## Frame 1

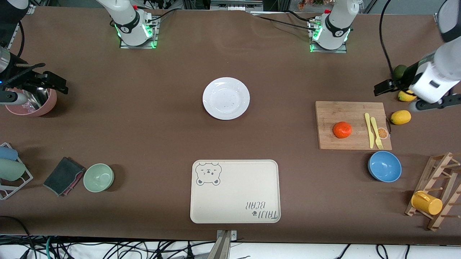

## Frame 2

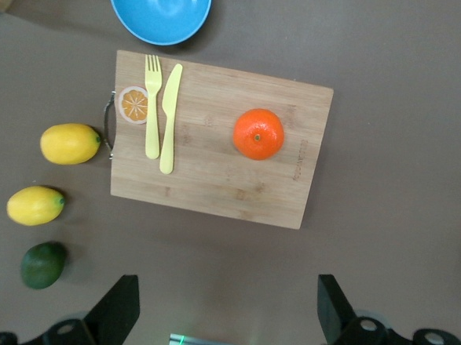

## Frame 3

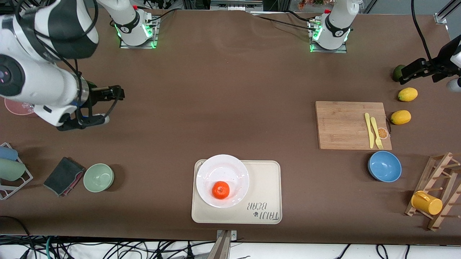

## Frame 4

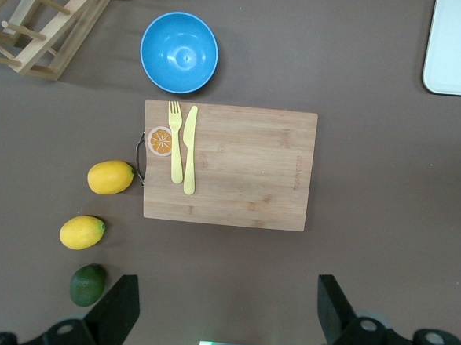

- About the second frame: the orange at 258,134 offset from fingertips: Right by 2.4 centimeters / up by 8.4 centimeters / forward by 26.7 centimeters
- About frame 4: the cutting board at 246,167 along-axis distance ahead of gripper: 43.5 centimeters
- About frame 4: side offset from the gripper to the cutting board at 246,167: Right by 0.7 centimeters
